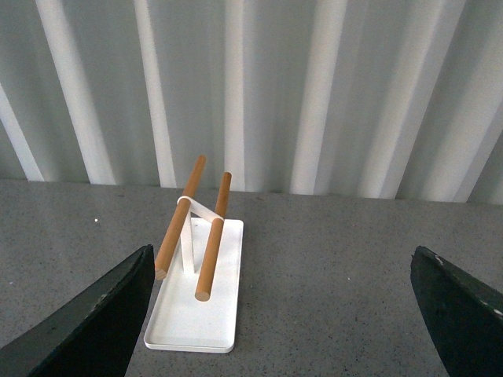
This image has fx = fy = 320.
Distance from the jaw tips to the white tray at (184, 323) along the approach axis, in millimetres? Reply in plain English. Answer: The fingertips would draw even with the white tray at (184, 323) after a forward move of 185 millimetres.
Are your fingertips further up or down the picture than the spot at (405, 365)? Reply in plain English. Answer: The fingertips are further up in the picture.
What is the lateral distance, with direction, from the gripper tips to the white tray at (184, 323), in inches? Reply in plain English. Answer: To line the gripper up with the white tray at (184, 323), it needs to move 3.7 inches left.
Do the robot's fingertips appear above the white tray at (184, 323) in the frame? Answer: Yes.
